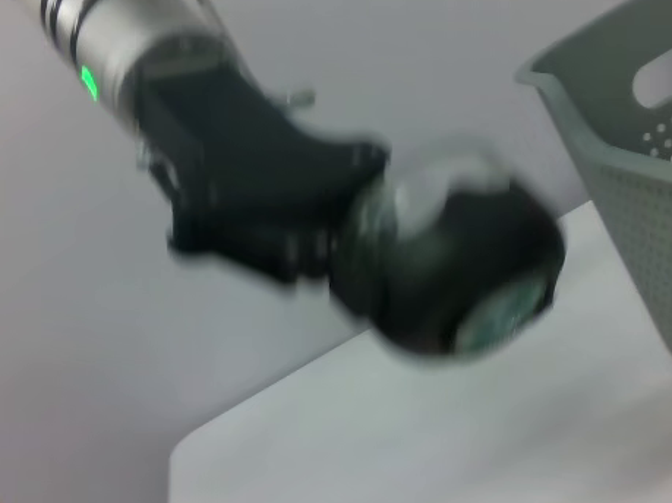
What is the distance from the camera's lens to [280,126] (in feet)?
1.348

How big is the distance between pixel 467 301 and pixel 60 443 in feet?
1.784

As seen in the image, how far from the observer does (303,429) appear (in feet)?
2.253

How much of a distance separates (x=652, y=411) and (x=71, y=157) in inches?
18.75

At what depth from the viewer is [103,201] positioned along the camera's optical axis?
72.8 centimetres

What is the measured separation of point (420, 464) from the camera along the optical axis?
0.558m

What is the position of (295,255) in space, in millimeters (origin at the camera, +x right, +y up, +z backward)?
(-18, -2, -396)

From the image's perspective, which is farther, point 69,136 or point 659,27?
point 69,136

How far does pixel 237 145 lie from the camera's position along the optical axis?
39.8 centimetres

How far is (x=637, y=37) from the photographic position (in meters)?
0.504

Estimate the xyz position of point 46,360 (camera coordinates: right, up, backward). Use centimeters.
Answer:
(-24.8, -9.4, -76.1)

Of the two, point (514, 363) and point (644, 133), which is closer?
point (644, 133)

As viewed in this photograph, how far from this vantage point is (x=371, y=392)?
680 millimetres

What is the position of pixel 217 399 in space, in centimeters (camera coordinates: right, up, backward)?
(-10.7, -13.4, -79.5)

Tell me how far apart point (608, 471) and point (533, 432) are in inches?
2.69

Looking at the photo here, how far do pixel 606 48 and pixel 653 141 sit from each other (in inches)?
2.39

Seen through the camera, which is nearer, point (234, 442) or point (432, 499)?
point (432, 499)

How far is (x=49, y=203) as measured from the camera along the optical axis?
72.3 cm

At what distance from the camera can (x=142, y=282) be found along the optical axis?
75.4 cm

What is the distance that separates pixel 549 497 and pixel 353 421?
210 millimetres

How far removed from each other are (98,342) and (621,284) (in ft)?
1.413

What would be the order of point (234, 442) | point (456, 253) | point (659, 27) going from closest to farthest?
point (456, 253), point (659, 27), point (234, 442)

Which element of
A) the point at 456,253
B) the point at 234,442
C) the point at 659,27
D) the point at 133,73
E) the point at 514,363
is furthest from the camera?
the point at 234,442
